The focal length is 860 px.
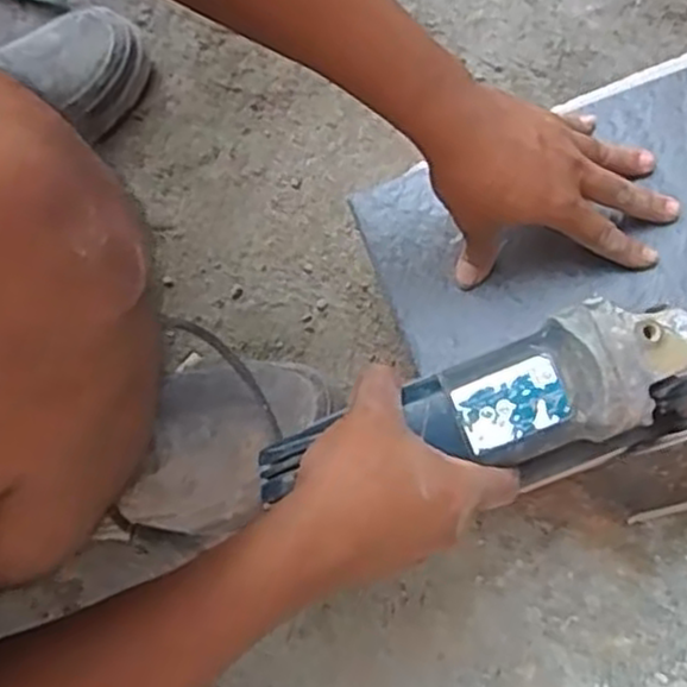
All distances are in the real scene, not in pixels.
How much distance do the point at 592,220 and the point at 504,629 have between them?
26.7cm

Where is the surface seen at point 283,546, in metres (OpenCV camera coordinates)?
(-0.025, 0.089, 0.384)

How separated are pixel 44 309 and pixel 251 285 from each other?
44.5cm

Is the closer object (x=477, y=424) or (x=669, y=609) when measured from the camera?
(x=477, y=424)

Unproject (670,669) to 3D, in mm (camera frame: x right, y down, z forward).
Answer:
(206, 205, 514)

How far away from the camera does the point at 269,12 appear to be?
379 mm

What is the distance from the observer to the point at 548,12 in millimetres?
700

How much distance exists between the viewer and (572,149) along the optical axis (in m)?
0.482

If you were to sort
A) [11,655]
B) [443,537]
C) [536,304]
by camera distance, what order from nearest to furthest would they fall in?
[11,655] < [443,537] < [536,304]

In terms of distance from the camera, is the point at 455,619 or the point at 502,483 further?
the point at 455,619

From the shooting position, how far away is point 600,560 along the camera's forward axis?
547 millimetres

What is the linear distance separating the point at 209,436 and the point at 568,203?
274 mm

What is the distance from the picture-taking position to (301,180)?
2.233 feet

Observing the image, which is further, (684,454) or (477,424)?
(684,454)

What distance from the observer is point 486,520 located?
0.577 metres

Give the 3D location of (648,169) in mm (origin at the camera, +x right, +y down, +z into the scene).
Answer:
(195, -112, 527)

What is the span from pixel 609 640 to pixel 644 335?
0.219m

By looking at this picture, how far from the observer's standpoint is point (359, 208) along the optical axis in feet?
1.858

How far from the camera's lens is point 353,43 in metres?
0.391

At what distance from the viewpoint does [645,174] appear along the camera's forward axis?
20.71 inches

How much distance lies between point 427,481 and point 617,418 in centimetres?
10.7

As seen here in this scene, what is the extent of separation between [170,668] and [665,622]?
12.84 inches

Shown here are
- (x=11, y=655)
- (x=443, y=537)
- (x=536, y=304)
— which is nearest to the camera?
(x=11, y=655)
